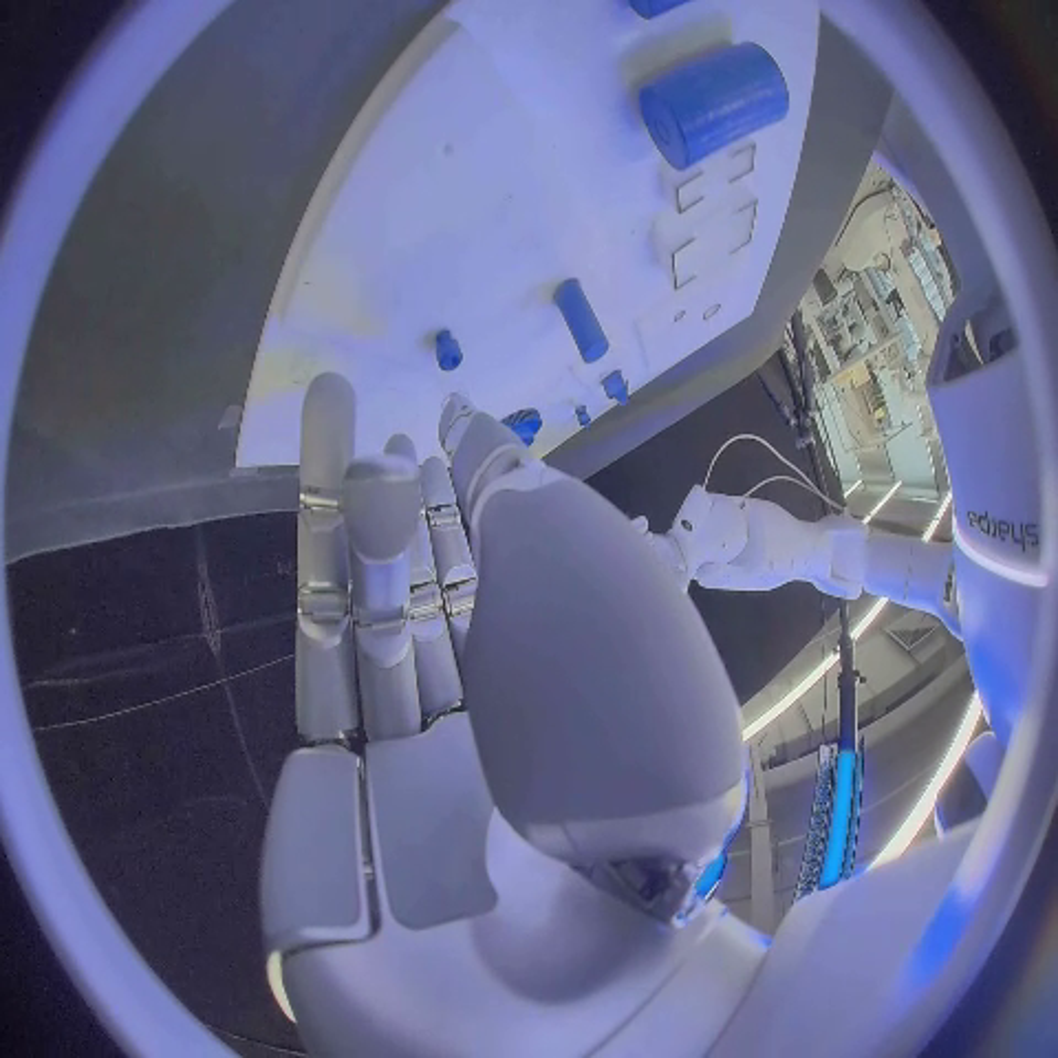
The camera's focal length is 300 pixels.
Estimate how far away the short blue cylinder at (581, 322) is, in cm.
15.0
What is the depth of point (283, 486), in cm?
20.5
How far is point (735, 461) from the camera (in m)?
0.716
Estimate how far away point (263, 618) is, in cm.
54.0
